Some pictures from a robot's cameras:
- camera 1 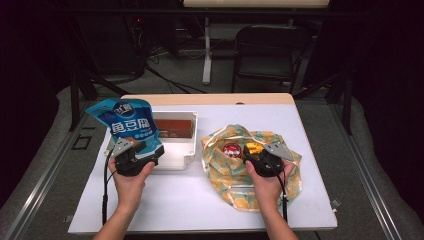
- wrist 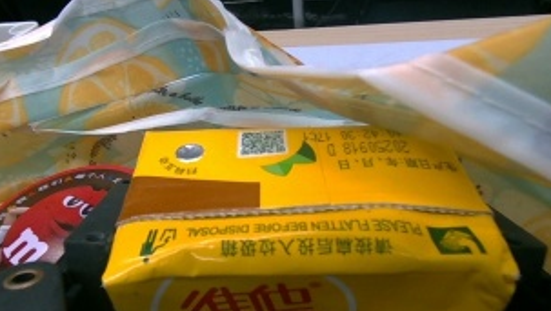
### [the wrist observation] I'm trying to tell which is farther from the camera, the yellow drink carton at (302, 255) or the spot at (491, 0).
The spot at (491, 0).

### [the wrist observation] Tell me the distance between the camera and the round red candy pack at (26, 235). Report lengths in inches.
Around 4.0 inches.

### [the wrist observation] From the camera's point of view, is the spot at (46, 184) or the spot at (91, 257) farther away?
The spot at (46, 184).

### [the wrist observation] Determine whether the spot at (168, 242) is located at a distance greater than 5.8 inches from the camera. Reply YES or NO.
NO.

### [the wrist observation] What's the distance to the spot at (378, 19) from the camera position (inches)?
Around 37.5 inches.

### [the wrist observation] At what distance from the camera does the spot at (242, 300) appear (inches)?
Around 2.5 inches.

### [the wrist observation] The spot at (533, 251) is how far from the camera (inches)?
Around 2.9 inches.

